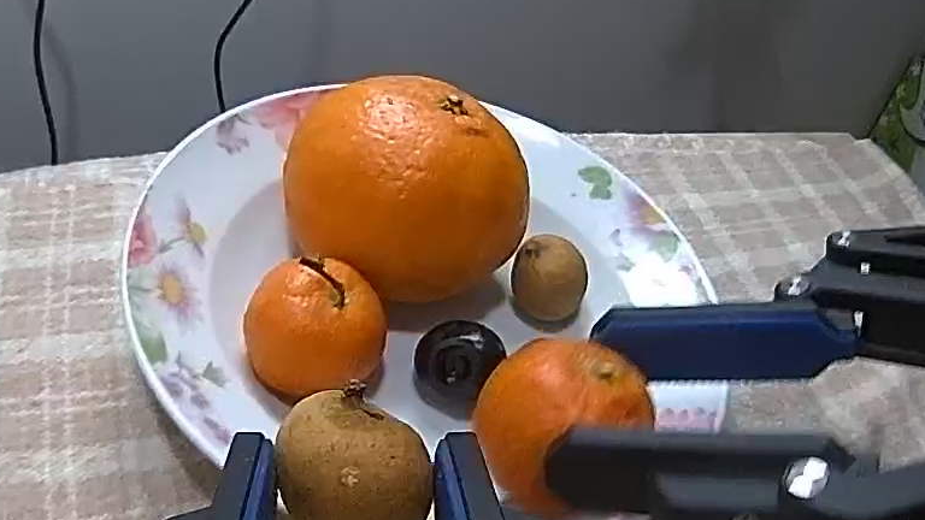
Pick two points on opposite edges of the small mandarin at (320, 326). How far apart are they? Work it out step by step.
Real size ~ 3.7 cm
Opposite edges: (242, 342), (386, 314)
Apparent size = sqrt((386 - 242)**2 + (342 - 314)**2) = 147 px
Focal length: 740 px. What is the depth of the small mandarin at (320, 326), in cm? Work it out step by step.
Depth = focal length * real size / apparent size = 740 * 3.7 / 147 = 18.6 cm
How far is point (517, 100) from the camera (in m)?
0.539
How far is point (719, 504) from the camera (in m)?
0.104
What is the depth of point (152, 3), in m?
0.400
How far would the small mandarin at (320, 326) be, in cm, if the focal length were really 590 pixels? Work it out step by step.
Depth = focal length * real size / apparent size = 590 * 3.7 / 147 = 14.9 cm
